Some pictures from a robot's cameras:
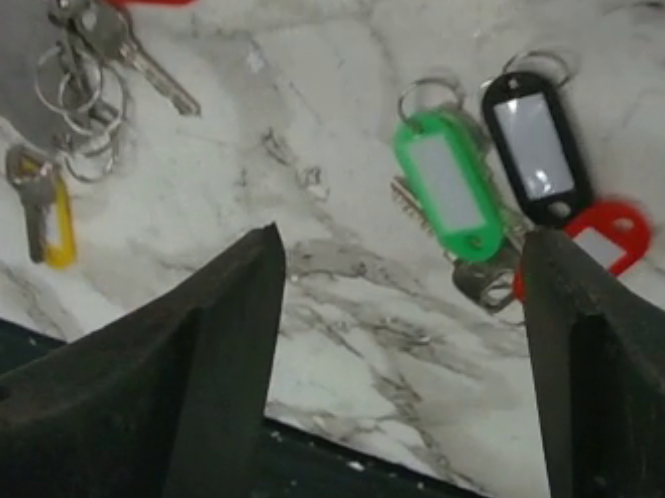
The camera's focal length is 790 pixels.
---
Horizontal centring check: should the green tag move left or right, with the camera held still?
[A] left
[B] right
A
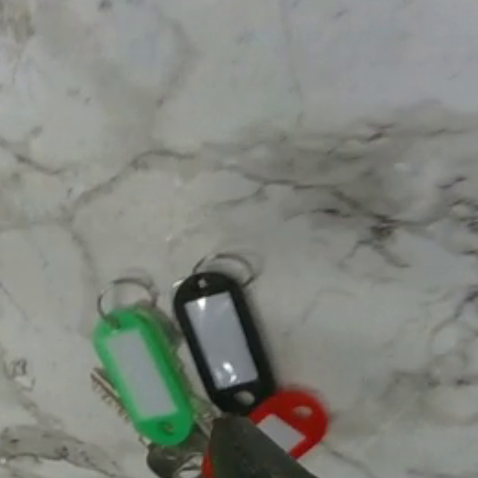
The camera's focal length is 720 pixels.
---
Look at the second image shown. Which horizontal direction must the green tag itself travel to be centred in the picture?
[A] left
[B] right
B
